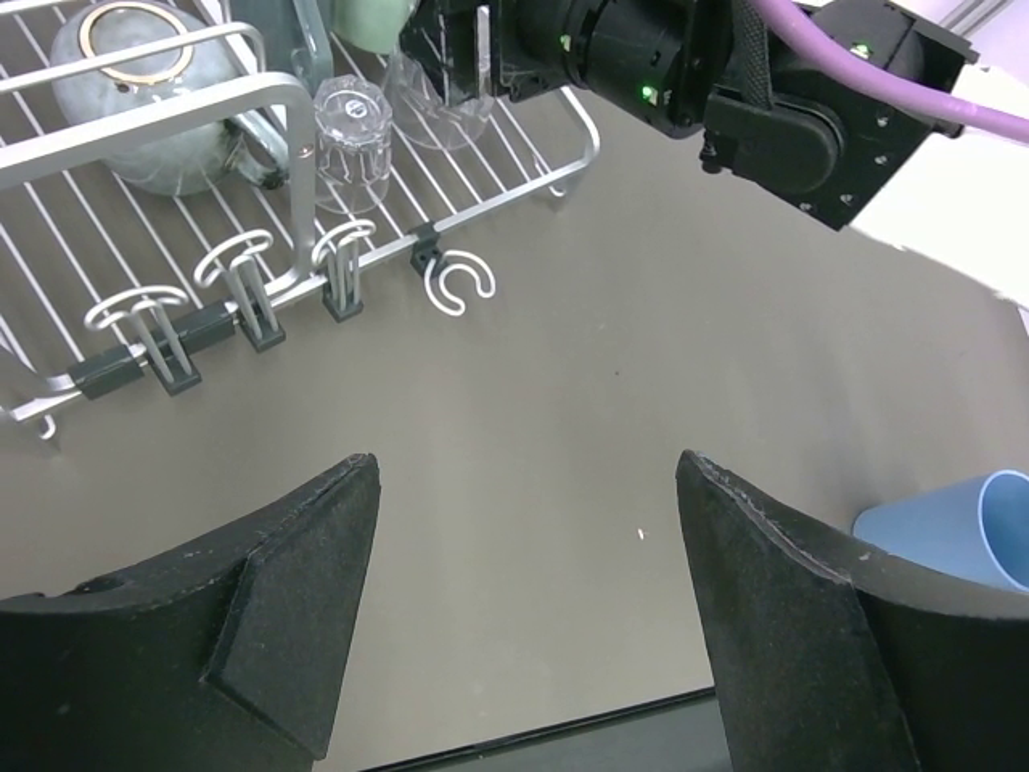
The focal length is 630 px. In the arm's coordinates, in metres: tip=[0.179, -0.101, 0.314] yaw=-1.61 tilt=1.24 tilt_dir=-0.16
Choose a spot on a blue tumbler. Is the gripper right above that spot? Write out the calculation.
Blue tumbler: at (967, 529)
Spot straight below the gripper: (377, 561)
Gap right in the picture: about 0.401 m
Gap up in the picture: about 0.025 m
Picture right, in the arm's axes = (cos(yaw), sin(yaw)) = (cos(-1.61), sin(-1.61)) = (-0.039, -0.999)
Picture up, in the arm's axes = (-sin(yaw), cos(yaw)) = (0.999, -0.039)
Move = gap right * picture right + gap up * picture up = 0.401 * (-0.039, -0.999) + 0.025 * (0.999, -0.039) = (0.009, -0.402) m
Target = tip + move = (0.179, -0.101) + (0.009, -0.402) = (0.188, -0.503) m
Distance to move = sqrt(0.009^2 + (-0.402)^2) = 0.402 m
Lined up (within 0.02 m)? 0.402 >= 0.02, so no
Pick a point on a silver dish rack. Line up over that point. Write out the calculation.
Silver dish rack: at (219, 250)
Spot straight below the gripper: (377, 561)
Gap right in the picture: about -0.104 m
Gap up in the picture: about 0.137 m
Picture right, in the arm's axes = (cos(yaw), sin(yaw)) = (cos(-1.61), sin(-1.61)) = (-0.039, -0.999)
Picture up, in the arm's axes = (-sin(yaw), cos(yaw)) = (0.999, -0.039)
Move = gap right * picture right + gap up * picture up = -0.104 * (-0.039, -0.999) + 0.137 * (0.999, -0.039) = (0.141, 0.099) m
Target = tip + move = (0.179, -0.101) + (0.141, 0.099) = (0.320, -0.002) m
Distance to move = sqrt(0.141^2 + 0.099^2) = 0.172 m
Lined up already (within 0.02 m)? 0.172 >= 0.02, so no
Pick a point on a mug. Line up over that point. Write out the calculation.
Mug: at (184, 164)
Spot straight below the gripper: (377, 561)
Gap right in the picture: about -0.142 m
Gap up in the picture: about 0.215 m
Picture right, in the arm's axes = (cos(yaw), sin(yaw)) = (cos(-1.61), sin(-1.61)) = (-0.039, -0.999)
Picture up, in the arm's axes = (-sin(yaw), cos(yaw)) = (0.999, -0.039)
Move = gap right * picture right + gap up * picture up = -0.142 * (-0.039, -0.999) + 0.215 * (0.999, -0.039) = (0.220, 0.133) m
Target = tip + move = (0.179, -0.101) + (0.220, 0.133) = (0.399, 0.032) m
Distance to move = sqrt(0.220^2 + 0.133^2) = 0.257 m
Lined up already (within 0.02 m)? 0.257 >= 0.02, so no
